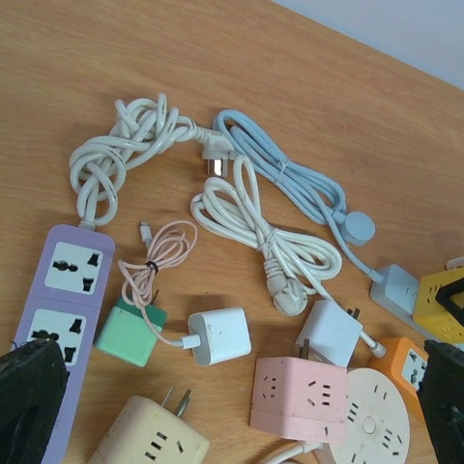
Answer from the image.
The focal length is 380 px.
If a grasp were aimed at the exact centre of this view, on which side of the gripper would the green charger at pixel [126, 338] be, right or left?
Answer: left
If the gripper moves left in the camera's view, relative to the green charger at pixel [126, 338] is it heading toward it or away from it?
Answer: toward it
Panning which way, left or right, would be sensible if you want the purple power strip at pixel [65, 299] centred in the shot?
Answer: left
